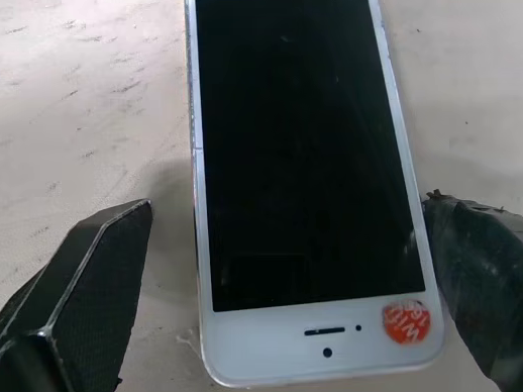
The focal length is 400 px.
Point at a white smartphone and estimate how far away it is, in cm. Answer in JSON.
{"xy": [319, 289], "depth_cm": 9.2}
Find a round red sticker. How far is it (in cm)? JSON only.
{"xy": [407, 317], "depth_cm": 9.0}
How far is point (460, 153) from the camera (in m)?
0.105
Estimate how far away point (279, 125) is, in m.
0.104
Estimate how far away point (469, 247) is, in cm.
7.8
